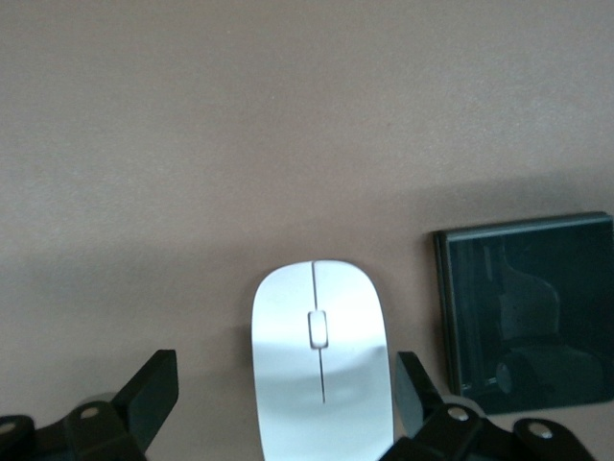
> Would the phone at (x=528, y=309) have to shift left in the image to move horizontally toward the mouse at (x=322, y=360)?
yes
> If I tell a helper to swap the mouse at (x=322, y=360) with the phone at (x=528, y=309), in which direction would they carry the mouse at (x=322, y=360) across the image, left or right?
right
